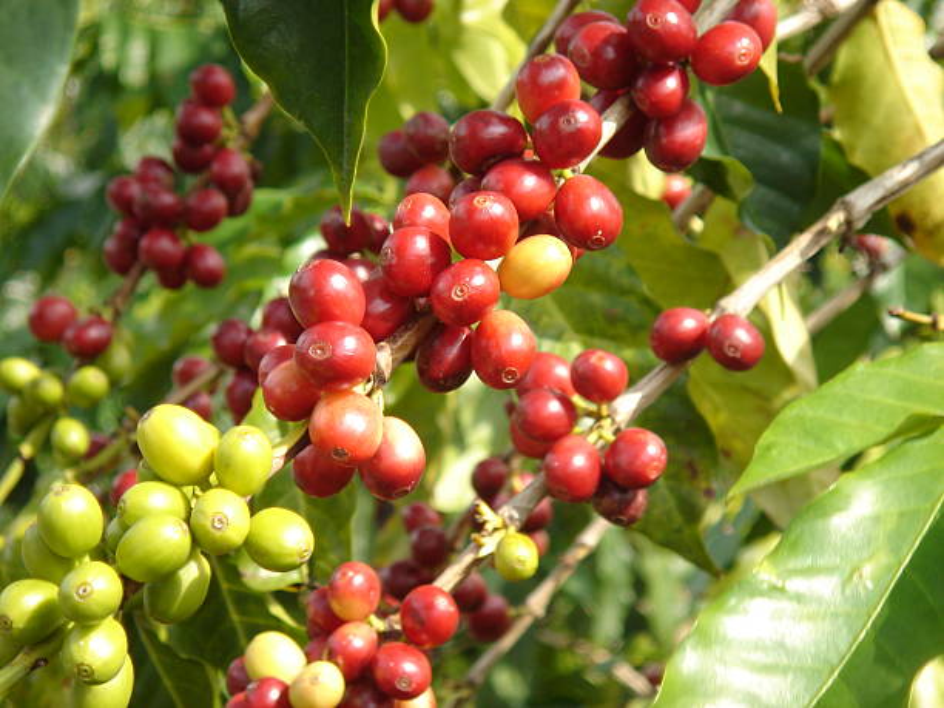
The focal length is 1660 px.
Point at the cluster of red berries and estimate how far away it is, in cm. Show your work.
Position in the image: (198, 201)
Edge pixels: (153, 270), (229, 73)
Apparent size = sqrt((229 - 153)^2 + (270 - 73)^2) = 211 px
Physical size: about 5.8 cm
Depth = focal length * physical size / apparent size = 1660 * 5.8 / 211 = 45.6 cm
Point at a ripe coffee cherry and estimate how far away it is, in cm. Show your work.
Position in the image: (395, 461)
Edge pixels: (383, 498), (407, 423)
Apparent size = sqrt((407 - 383)^2 + (498 - 423)^2) = 79 px
Physical size: about 1.4 cm
Depth = focal length * physical size / apparent size = 1660 * 1.4 / 79 = 29.4 cm
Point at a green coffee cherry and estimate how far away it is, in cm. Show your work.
Position in the image: (178, 443)
Edge pixels: (147, 412), (209, 475)
Apparent size = sqrt((209 - 147)^2 + (475 - 412)^2) = 88 px
Physical size: about 1.5 cm
Depth = focal length * physical size / apparent size = 1660 * 1.5 / 88 = 28.3 cm
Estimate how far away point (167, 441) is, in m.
0.288
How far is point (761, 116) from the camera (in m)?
0.415
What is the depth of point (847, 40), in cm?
42.2
